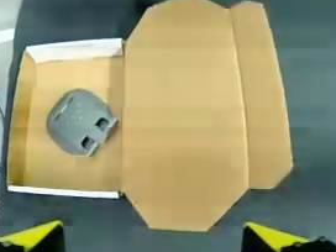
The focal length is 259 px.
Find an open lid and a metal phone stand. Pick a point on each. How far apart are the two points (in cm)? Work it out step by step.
Open lid: at (200, 109), depth ≈ 25.0 cm
Metal phone stand: at (81, 121), depth ≈ 32.2 cm
Offset in the image plane ≈ 13.8 cm
Depth offset = 32.2 − 25.0 = 7.2 cm
Distance = √(offset in the image plane² + depth offset²) = √(13.8² + 7.2²) = 15.6 cm
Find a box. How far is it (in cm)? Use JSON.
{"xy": [35, 151], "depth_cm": 33.3}
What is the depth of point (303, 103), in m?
0.343
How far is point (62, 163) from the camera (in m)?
0.328
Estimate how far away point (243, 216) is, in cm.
30.6
